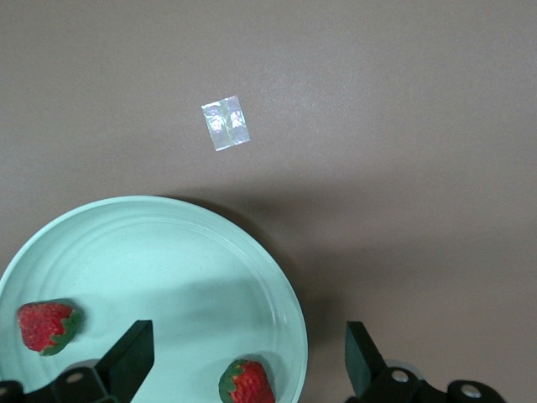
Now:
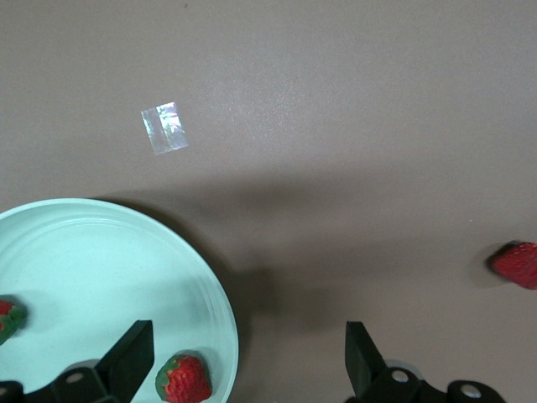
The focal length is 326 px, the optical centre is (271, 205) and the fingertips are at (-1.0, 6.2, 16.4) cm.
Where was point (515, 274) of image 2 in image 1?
out of view
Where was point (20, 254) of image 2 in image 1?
[78, 256]
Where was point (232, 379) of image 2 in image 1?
[300, 385]
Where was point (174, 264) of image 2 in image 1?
[235, 264]
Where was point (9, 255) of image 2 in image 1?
[68, 258]
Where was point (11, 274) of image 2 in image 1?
[69, 277]
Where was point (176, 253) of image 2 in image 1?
[238, 253]
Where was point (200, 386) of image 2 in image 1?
[266, 393]
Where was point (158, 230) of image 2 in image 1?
[219, 228]
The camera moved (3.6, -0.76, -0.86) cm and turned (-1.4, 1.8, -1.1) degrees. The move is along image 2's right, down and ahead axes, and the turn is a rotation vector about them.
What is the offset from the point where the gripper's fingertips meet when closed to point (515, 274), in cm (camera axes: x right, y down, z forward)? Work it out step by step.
Same point in image 1: out of view, so can't triangulate
Depth by eye ≈ 21.9 cm
Right of the camera ≈ 16.6 cm
Down from the camera ≈ 4.7 cm
Offset = (right, down, depth) - fingertips = (16.6, 4.7, 21.9) - (-1.0, 6.2, 16.4) = (17.6, -1.5, 5.5) cm
Between the fingers? no
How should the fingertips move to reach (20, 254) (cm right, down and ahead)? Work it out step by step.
Same point in image 1: (78, 256)
Lens distortion: small
Without the rotation = (78, 256) rotated by (1.4, -1.8, 1.1) degrees = (64, 245)
Parallax in x = 64 - 20 = 44 px
Pixels from centre = 64 - 271 = -207 px
Depth = (focal length · move right - pixels from centre · move ahead) / parallax = (326 · 3.6 - (-207) · (-0.86)) / 44 = (1173.6 - 178.02) / 44 = 995.58 / 44 = 22.6 cm
Right of the camera ≈ -17.6 cm
Down from the camera ≈ 3.5 cm
Offset = (right, down, depth) - fingertips = (-17.6, 3.5, 22.6) - (-1.0, 6.2, 16.4) = (-16.6, -2.7, 6.2) cm
Between the fingers? no
